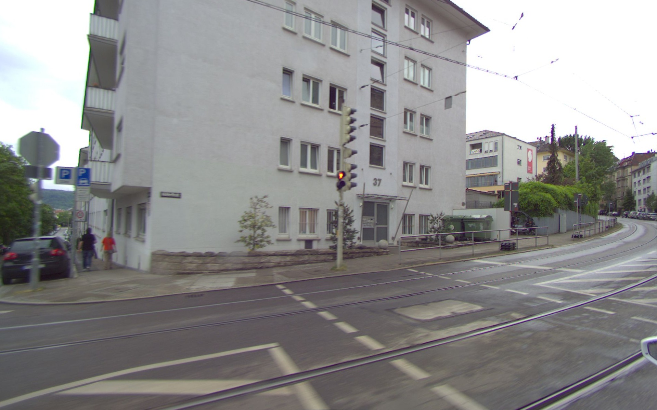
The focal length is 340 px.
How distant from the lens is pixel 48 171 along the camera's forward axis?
365 inches

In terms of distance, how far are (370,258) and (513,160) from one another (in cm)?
6624

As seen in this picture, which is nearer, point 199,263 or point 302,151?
point 199,263

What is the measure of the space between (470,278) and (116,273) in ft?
34.6

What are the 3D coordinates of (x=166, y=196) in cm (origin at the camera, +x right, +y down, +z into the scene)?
(-541, -34, 1105)

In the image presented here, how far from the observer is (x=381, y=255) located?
12925 mm

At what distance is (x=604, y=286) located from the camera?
7.59m

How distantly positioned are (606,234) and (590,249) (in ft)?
42.3

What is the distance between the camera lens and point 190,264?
1005cm

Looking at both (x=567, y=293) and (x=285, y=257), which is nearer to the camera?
(x=567, y=293)

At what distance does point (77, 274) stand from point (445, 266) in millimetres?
11930

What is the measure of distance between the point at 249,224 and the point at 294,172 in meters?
3.35

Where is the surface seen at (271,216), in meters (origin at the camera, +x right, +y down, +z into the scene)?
(-2.38, 0.35, 13.43)

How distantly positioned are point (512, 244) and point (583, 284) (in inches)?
389

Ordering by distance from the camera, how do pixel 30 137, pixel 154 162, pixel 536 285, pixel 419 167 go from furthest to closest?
1. pixel 419 167
2. pixel 154 162
3. pixel 30 137
4. pixel 536 285

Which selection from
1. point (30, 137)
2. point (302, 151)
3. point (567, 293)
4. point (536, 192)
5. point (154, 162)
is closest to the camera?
point (567, 293)

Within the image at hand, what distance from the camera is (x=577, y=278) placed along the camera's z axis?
844cm

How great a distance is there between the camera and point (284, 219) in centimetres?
1401

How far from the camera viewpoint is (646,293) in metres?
6.83

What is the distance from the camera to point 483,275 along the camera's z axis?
917 cm

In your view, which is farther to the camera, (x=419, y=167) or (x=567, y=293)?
(x=419, y=167)

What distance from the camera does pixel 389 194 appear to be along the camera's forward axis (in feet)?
57.7

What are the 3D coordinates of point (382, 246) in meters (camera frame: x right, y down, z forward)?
(2.02, 1.50, 13.37)
